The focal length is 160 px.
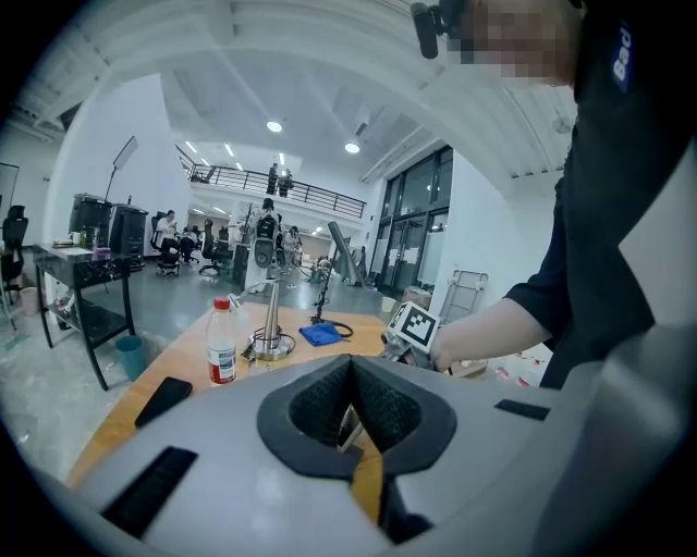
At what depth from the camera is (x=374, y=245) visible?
579.5cm

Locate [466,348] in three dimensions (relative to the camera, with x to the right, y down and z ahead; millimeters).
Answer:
(201, 123, 233)

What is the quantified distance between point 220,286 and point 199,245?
1495 mm

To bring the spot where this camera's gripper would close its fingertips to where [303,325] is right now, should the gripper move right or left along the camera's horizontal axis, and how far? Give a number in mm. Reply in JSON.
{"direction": "left", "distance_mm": 231}

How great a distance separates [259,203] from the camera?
14.630 ft

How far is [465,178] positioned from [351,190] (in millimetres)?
4089

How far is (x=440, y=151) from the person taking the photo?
10.953ft

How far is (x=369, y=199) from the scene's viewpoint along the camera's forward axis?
5825mm

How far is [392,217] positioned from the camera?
4986mm

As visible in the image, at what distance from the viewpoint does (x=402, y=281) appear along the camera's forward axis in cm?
431.4

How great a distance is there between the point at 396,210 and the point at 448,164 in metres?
2.051

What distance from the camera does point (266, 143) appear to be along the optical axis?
154.92 inches

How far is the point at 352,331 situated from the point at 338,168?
625.3cm

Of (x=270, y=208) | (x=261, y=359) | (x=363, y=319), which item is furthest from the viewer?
(x=270, y=208)

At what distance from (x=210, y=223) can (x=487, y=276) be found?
15.980 feet

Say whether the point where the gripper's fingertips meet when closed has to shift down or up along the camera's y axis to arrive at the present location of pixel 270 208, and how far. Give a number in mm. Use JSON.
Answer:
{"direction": "up", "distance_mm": 1131}

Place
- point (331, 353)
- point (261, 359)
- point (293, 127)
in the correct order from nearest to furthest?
point (261, 359) → point (331, 353) → point (293, 127)

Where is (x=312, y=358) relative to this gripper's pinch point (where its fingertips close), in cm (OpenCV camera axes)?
(-13.8, 23.4, 42.4)

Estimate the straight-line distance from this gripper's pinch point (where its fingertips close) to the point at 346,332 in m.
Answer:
0.732

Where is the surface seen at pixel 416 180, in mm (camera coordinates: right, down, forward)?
(1980, -2848, 4226)

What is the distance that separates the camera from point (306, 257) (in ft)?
17.497

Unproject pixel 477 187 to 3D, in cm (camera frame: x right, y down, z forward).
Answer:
(226.2, -157.5, 225.2)

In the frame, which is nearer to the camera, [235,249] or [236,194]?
[235,249]

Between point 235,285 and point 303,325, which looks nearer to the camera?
point 303,325

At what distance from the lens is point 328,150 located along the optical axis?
4636mm

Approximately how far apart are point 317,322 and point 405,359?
628 millimetres
